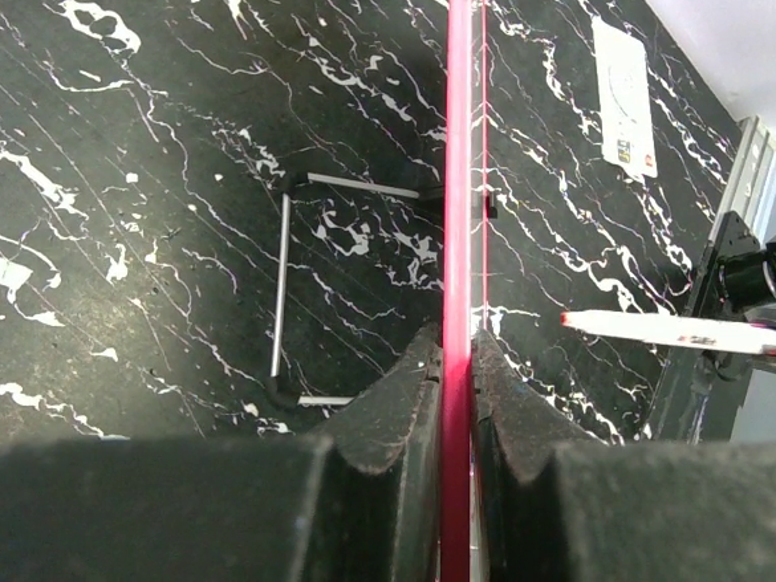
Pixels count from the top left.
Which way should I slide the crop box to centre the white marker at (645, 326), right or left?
right
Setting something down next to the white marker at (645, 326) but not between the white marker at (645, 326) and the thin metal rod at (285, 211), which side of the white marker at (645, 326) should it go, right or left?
right
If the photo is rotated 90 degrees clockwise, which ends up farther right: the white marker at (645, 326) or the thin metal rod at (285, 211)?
the thin metal rod
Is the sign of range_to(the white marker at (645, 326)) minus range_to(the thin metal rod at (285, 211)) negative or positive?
negative
